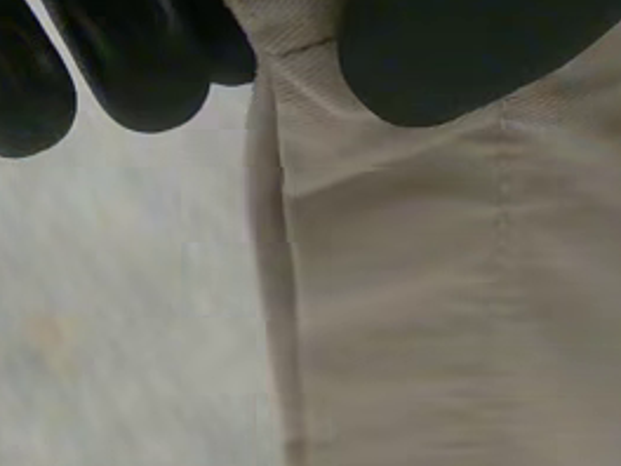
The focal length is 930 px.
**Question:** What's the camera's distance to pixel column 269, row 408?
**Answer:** 706 millimeters

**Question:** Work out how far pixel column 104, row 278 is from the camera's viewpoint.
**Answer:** 695 millimeters

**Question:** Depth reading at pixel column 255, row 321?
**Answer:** 711 millimeters

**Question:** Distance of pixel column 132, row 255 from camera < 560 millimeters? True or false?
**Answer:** false

